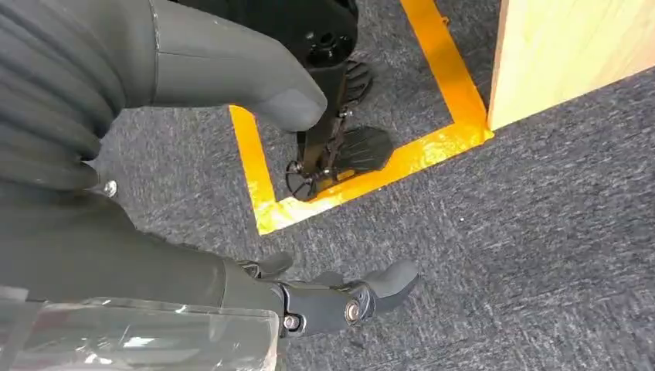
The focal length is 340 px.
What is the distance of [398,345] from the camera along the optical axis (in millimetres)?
616

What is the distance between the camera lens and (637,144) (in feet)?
1.791

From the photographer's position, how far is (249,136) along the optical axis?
0.846 m

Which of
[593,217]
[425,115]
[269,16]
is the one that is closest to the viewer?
[269,16]

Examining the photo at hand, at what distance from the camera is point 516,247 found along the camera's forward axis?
57.9 centimetres

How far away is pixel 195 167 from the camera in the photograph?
0.891m

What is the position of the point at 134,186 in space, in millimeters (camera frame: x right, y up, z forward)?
(-557, 4, 953)

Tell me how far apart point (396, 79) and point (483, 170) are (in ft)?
0.884

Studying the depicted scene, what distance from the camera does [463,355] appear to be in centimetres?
57.4

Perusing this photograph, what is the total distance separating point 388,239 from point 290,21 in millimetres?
470

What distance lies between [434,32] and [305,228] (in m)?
0.508

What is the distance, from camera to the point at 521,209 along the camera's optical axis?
58.8 centimetres

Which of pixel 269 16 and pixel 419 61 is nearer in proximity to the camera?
pixel 269 16

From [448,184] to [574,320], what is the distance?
0.969ft

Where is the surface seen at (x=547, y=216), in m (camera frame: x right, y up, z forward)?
(0.377, -0.050, 0.571)

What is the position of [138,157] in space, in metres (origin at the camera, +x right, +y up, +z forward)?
(-0.554, 0.090, 0.970)

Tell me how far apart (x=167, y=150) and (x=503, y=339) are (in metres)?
0.912

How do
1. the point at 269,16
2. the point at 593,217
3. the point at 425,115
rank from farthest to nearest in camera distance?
the point at 425,115, the point at 593,217, the point at 269,16

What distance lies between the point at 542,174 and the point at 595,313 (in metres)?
0.235

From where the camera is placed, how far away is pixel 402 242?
2.142 ft

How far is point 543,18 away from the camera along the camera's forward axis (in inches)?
14.60

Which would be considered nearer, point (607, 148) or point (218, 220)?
point (607, 148)

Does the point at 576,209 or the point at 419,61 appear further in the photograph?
the point at 419,61
